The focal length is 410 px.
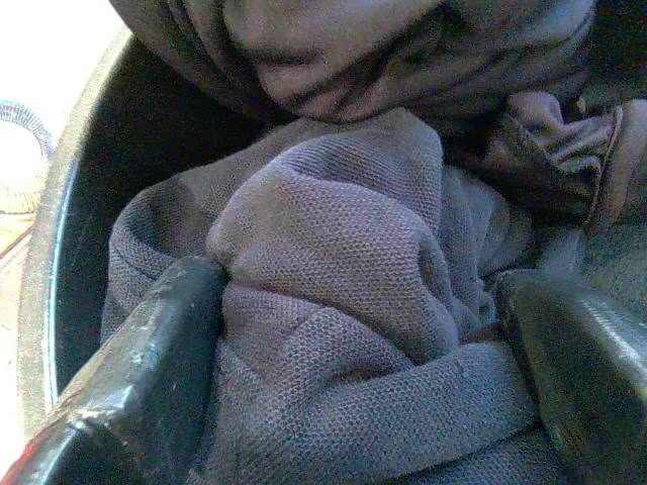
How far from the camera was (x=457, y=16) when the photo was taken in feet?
0.310

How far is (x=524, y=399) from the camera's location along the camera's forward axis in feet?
0.255

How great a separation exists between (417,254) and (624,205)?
0.097m

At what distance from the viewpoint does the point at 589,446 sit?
65mm

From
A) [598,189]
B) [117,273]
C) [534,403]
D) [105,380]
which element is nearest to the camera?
[105,380]

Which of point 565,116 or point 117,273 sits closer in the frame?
point 117,273

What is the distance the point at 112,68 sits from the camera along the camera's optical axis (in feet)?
0.443

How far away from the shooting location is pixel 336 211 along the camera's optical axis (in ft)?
0.261

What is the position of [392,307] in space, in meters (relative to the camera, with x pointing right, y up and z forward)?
(0.012, -0.012, 0.074)

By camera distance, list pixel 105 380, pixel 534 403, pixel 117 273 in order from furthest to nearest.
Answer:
pixel 117 273, pixel 534 403, pixel 105 380

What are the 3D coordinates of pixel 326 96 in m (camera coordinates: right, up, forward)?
(-0.001, 0.039, 0.110)

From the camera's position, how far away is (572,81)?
13.1cm

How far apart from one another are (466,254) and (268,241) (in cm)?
5.8

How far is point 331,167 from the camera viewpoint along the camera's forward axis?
93mm

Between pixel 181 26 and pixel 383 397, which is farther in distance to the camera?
pixel 181 26

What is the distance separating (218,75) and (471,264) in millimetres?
95

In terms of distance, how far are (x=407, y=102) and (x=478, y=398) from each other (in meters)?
0.077

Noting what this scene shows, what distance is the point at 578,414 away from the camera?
0.220 ft

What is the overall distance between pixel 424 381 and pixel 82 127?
127 millimetres

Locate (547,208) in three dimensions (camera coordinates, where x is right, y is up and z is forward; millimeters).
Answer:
(78, 12, 147)

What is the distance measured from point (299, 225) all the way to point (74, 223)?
84mm

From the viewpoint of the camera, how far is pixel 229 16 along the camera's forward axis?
10.2 centimetres

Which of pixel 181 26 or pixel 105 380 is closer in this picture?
pixel 105 380
